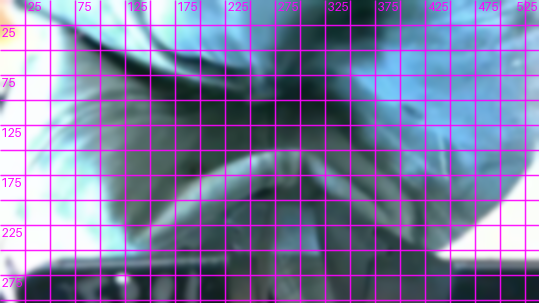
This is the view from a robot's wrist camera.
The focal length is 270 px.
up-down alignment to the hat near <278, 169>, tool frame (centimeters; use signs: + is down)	-1.6
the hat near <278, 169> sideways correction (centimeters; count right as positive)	-0.8
